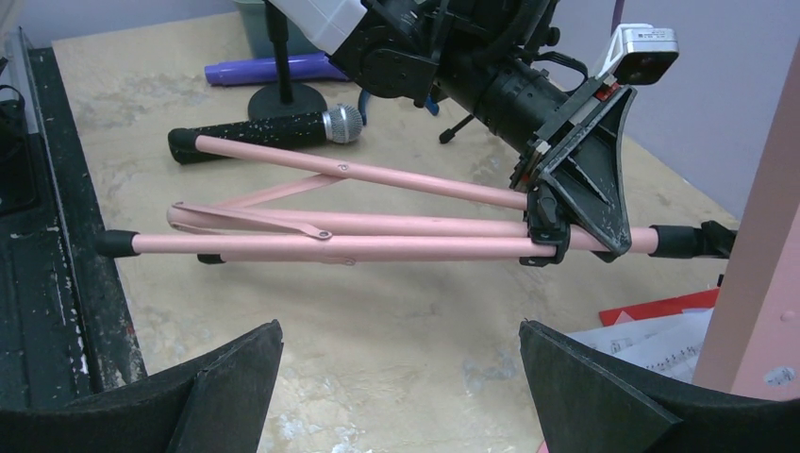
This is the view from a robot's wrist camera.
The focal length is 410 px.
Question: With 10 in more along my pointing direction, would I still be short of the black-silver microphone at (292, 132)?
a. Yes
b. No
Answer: a

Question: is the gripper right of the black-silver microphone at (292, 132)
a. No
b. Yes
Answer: b

